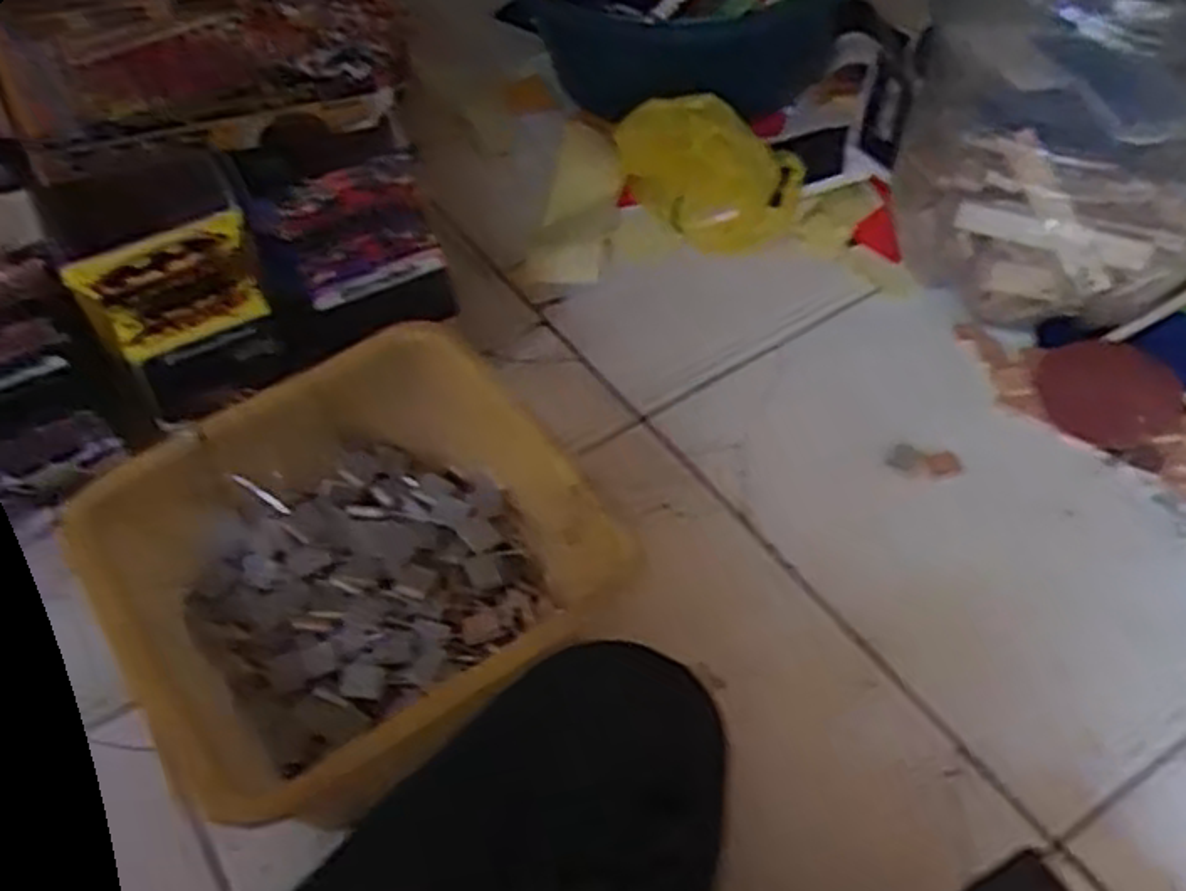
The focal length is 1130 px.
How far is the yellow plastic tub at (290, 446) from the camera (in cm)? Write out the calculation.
Edges: (166, 775), (569, 459)
True size: about 31.5 cm
Size in the image = sqrt((569 - 166)^2 + (775 - 459)^2) = 512 px
Depth = focal length * true size / size in the image = 1130 * 31.5 / 512 = 69.5 cm
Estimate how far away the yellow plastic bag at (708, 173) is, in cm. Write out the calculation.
Edges: (630, 112), (785, 234)
True size: about 17.0 cm
Size in the image = sqrt((785 - 630)^2 + (234 - 112)^2) = 197 px
Depth = focal length * true size / size in the image = 1130 * 17.0 / 197 = 97.5 cm
